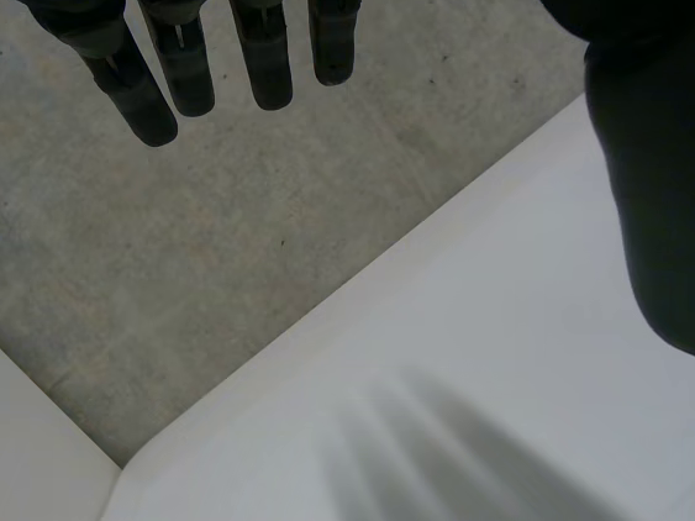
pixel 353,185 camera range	26.9 in
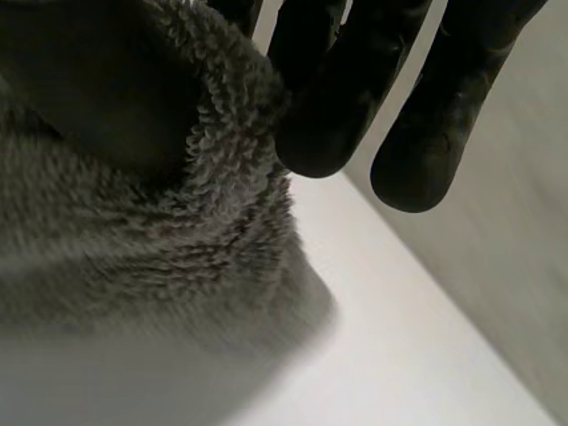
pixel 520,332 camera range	24.5 in
